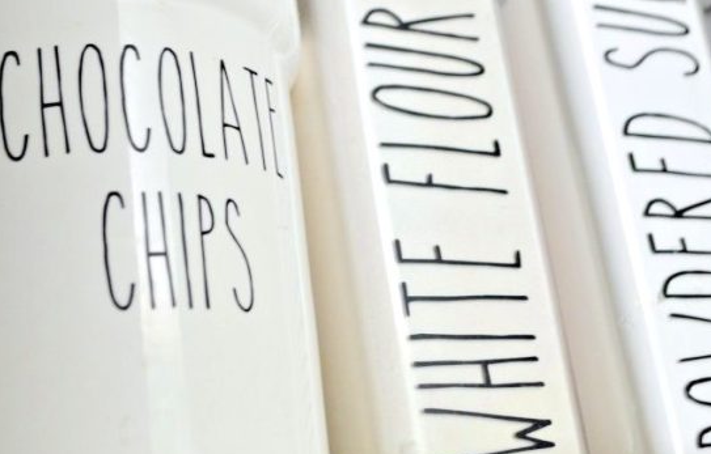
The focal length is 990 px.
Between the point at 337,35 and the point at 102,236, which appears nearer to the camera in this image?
the point at 102,236

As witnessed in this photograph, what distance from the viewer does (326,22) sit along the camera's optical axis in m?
0.39

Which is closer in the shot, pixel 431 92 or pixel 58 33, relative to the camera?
pixel 58 33

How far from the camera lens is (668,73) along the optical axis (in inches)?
16.9

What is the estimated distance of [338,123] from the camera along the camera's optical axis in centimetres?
38

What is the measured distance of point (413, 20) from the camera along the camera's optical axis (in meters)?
0.40

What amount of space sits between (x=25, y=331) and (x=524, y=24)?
256 mm

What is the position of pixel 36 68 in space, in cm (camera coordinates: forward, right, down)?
(31, -10, -5)

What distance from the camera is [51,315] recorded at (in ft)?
0.94

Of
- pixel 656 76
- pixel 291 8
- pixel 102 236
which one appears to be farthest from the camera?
pixel 656 76

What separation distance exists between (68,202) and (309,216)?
4.4 inches

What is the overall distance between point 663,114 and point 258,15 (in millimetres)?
182

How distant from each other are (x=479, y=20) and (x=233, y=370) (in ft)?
0.64

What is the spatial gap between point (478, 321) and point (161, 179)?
5.0 inches

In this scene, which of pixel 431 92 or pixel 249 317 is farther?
pixel 431 92

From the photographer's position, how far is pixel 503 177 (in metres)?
0.39

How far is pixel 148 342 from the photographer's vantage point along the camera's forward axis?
0.29m

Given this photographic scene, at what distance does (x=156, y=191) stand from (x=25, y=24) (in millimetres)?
68

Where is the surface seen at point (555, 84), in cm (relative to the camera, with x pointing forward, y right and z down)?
(42, 9, -6)

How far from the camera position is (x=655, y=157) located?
0.41 m

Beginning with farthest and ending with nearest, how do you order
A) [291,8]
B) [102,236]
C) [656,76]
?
1. [656,76]
2. [291,8]
3. [102,236]

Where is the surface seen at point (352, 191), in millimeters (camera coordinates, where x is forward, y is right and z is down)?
(368, -1, -13)

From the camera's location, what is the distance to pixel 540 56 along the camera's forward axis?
16.8 inches
